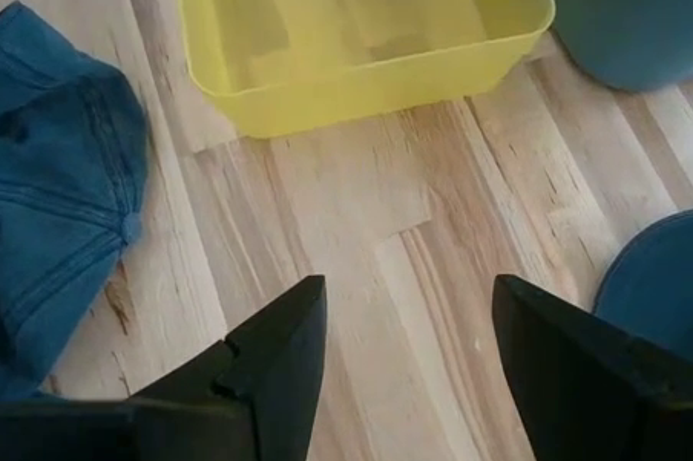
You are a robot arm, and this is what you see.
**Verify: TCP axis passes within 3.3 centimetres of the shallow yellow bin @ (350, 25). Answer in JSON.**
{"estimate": false}

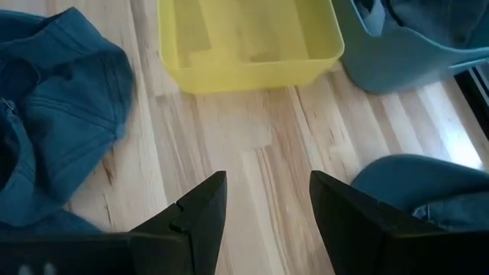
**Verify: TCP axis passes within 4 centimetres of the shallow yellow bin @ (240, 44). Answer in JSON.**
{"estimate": false}

